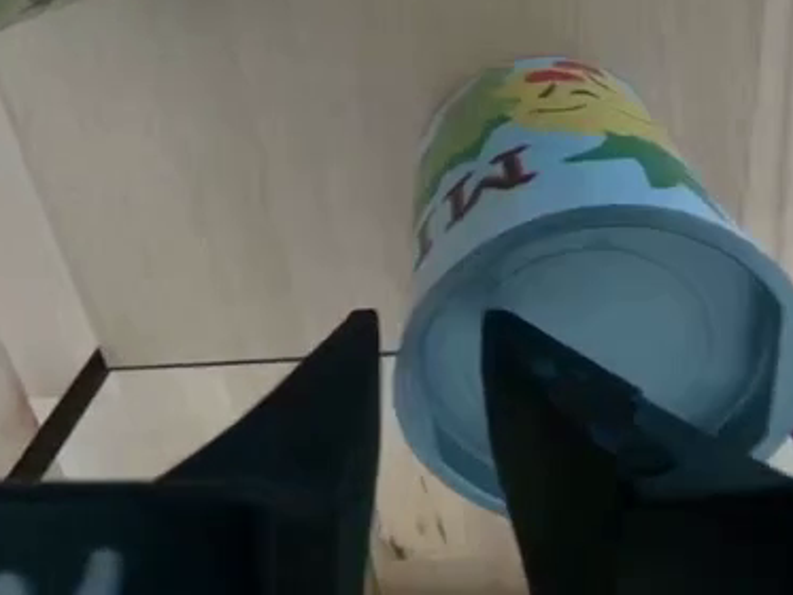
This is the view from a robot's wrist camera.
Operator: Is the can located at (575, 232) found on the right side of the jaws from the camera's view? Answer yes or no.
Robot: yes
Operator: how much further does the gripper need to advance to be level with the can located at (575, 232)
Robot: 0.5 cm in the pointing direction.
